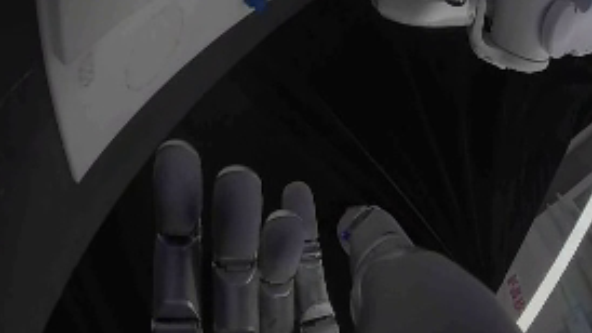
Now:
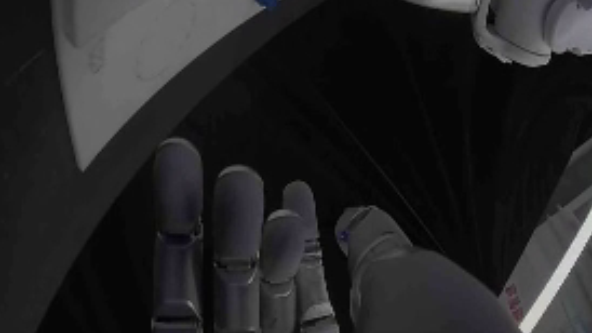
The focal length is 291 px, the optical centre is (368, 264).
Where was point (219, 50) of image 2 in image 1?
[210, 54]
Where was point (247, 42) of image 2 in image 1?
[238, 44]
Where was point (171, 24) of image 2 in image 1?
[159, 33]
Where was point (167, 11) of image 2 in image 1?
[154, 21]
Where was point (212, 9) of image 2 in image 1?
[201, 15]
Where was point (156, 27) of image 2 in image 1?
[144, 36]
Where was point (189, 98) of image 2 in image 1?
[181, 103]
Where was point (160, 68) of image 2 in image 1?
[151, 76]
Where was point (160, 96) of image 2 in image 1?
[153, 103]
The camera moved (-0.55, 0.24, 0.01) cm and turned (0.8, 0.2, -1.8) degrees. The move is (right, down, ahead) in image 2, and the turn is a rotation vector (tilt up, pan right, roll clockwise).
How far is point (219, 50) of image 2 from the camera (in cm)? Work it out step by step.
Same point in image 1: (210, 54)
Lens distortion: too large to triangulate
Depth by eye ≈ 28.1 cm
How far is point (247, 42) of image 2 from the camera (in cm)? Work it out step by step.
Same point in image 1: (238, 44)
Lens distortion: too large to triangulate
Depth by eye ≈ 34.8 cm
